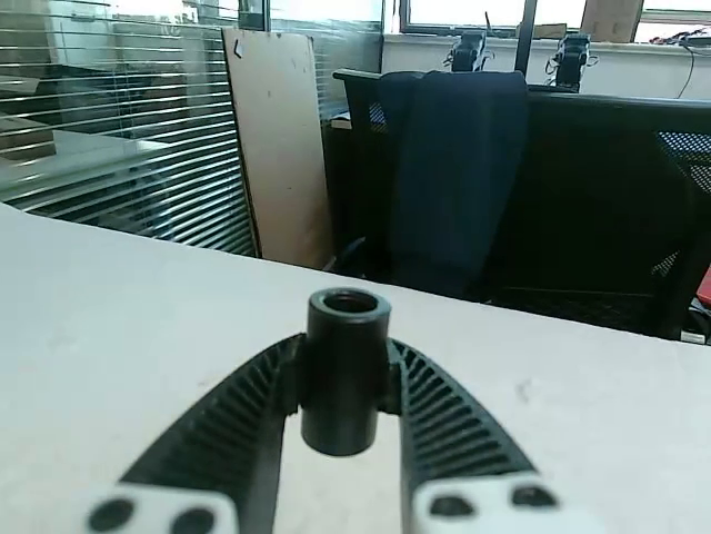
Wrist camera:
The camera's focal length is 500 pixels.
Query: So how far away from us is the office chair near (589, 200) in this picture?
A: 32 cm
B: 15 cm
C: 68 cm
D: 144 cm
Result: C
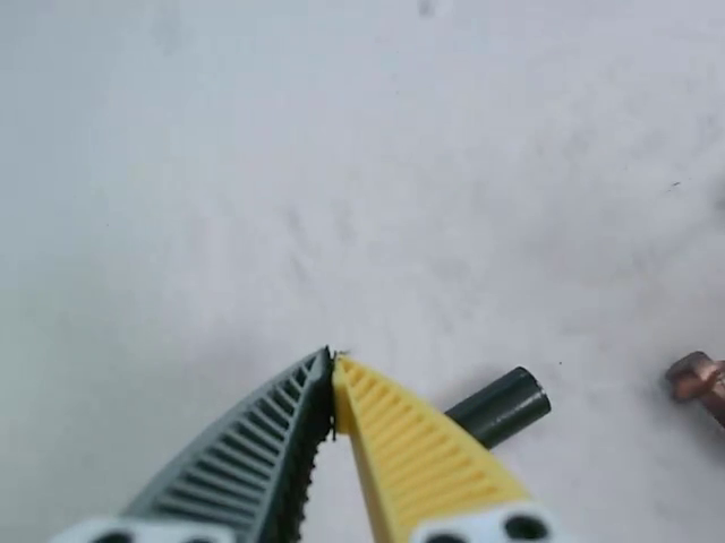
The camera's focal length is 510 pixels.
Query: So how far away from us is the spare sleeve near (503, 406) in this picture?
A: 5 cm
B: 16 cm
C: 30 cm
D: 9 cm
Result: B
